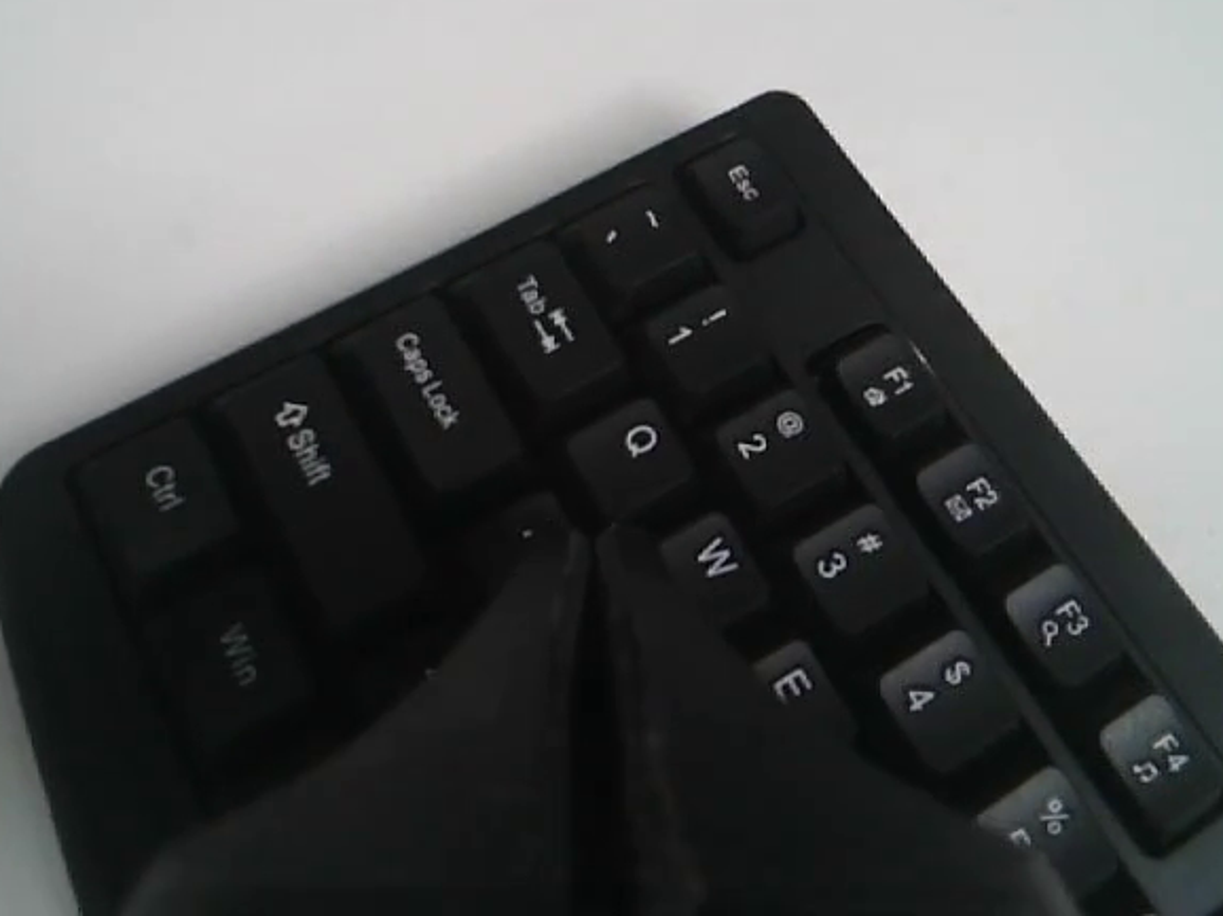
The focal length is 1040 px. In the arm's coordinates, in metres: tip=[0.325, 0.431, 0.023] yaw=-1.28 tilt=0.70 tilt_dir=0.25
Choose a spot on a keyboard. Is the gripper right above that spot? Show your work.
Keyboard: pixel (701, 350)
Spot straight below the gripper: (572, 678)
Gap right in the picture ≈ 0.017 m
Gap up in the picture ≈ 0.045 m
Picture right, in the arm's axes = (cos(yaw), sin(yaw)) = (cos(-1.28), sin(-1.28)) = (0.287, -0.958)
Picture up, in the arm's axes = (-sin(yaw), cos(yaw)) = (0.958, 0.287)
Move = gap right × picture right + gap up × picture up = 0.017 × (0.287, -0.958) + 0.045 × (0.958, 0.287) = (0.048, -0.003) m
New position = tip + move = (0.325, 0.431) + (0.048, -0.003) = (0.373, 0.428) m
Length of the move = √(0.048² + (-0.003)²) = 0.048 m
Lined up (within 0.02 m)? 0.048 ≥ 0.02, so no
